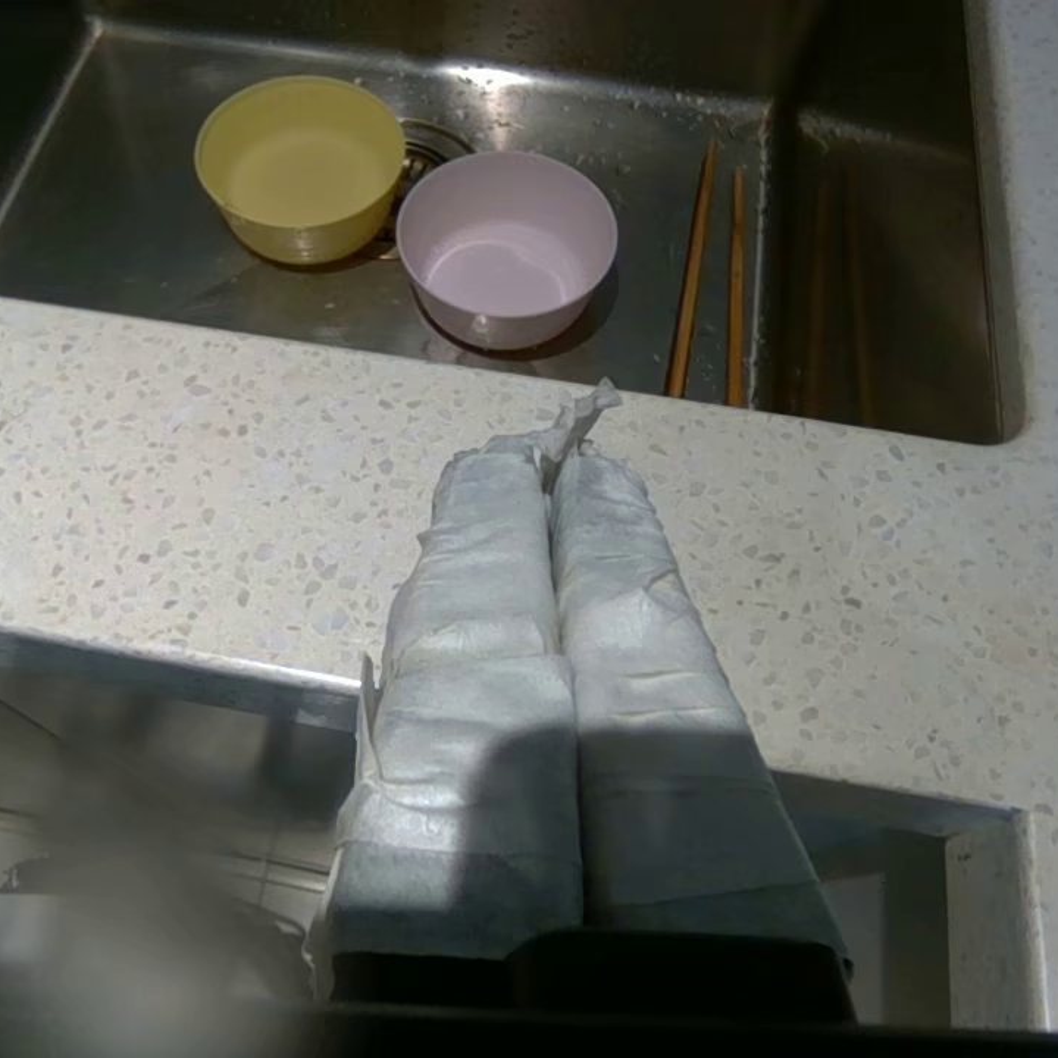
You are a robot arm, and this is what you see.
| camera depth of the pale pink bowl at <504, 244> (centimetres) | 55.4 |
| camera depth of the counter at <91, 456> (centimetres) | 26.2 |
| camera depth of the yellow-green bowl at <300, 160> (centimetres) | 56.7 |
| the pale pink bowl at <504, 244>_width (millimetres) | 121 |
